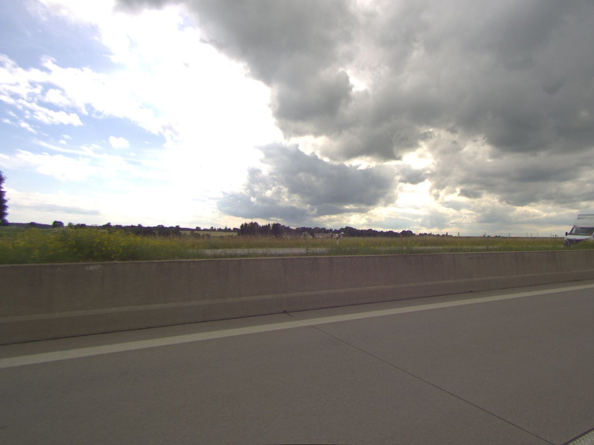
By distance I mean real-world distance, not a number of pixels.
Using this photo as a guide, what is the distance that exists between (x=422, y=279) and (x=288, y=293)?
3394mm

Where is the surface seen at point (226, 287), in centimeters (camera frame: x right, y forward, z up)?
(-112, 586, -99)

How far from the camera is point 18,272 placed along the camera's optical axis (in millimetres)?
4703

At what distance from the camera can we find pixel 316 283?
6713 mm

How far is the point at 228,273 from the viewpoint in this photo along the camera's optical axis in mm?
5943

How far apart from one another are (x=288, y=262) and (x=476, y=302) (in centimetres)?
386

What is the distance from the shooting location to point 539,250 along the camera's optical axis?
10.5m

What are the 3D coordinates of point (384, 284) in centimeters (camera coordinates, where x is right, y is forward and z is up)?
(179, 743, -122)

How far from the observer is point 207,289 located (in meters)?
5.77

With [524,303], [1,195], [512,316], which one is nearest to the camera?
[512,316]

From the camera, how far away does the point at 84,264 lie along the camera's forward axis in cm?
504

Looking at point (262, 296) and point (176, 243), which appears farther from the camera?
point (176, 243)

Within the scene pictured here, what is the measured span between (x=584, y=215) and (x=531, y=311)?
3546 centimetres

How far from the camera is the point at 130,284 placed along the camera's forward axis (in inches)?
208

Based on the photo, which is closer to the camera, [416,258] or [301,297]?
[301,297]

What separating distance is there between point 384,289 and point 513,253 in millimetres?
4872

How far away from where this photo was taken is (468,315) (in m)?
6.08

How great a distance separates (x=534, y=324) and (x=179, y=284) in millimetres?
5454

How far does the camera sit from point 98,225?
233 inches

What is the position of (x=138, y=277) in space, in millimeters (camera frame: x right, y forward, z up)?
(-2277, 5345, -766)

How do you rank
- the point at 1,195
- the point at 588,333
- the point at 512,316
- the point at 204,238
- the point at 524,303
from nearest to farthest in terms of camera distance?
the point at 588,333, the point at 512,316, the point at 524,303, the point at 204,238, the point at 1,195

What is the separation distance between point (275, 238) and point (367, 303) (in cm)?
2506
